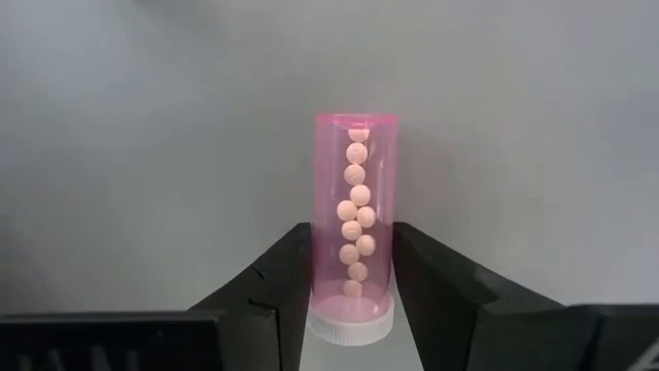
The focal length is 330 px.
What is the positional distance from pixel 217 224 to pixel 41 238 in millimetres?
59

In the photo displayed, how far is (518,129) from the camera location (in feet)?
0.35

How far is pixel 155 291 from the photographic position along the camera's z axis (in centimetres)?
11.6

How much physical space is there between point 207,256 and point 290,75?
0.07m

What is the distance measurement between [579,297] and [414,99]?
97 millimetres

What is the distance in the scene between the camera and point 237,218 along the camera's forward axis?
0.11 m

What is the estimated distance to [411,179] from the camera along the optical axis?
0.11 m

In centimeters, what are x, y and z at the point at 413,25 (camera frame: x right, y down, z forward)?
(2.6, -4.8, 10.0)

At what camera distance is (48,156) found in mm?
104

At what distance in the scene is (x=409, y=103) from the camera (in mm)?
105

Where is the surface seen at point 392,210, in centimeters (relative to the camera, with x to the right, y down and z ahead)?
(2.0, 0.8, 10.4)

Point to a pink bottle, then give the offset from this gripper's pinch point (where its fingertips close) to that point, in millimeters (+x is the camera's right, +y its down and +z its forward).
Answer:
(353,206), offset (-3, -13, -15)

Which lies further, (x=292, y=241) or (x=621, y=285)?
(x=621, y=285)

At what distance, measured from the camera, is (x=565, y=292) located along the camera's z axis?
0.12 m

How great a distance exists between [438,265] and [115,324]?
0.06m

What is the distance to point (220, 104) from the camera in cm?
10.3
